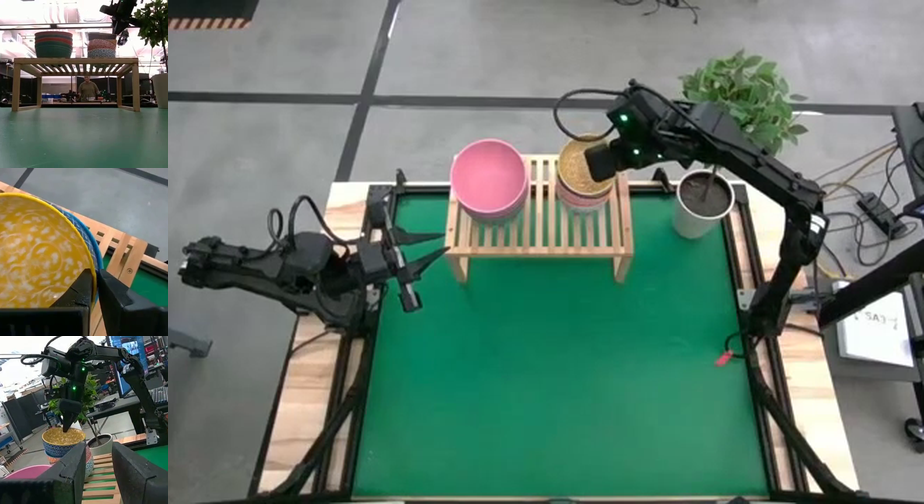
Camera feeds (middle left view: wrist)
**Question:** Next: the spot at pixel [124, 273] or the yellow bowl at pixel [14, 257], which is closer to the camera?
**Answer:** The yellow bowl at pixel [14, 257]

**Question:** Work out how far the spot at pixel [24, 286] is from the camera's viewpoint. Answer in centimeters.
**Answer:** Approximately 13.5 centimeters

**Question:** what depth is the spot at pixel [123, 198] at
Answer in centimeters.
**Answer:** Approximately 140.8 centimeters

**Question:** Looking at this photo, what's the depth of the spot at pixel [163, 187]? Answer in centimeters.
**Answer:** Approximately 140.6 centimeters

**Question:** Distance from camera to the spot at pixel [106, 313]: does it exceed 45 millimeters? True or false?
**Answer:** True

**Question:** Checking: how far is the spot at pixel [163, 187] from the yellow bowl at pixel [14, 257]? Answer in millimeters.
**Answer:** Approximately 1622 millimeters

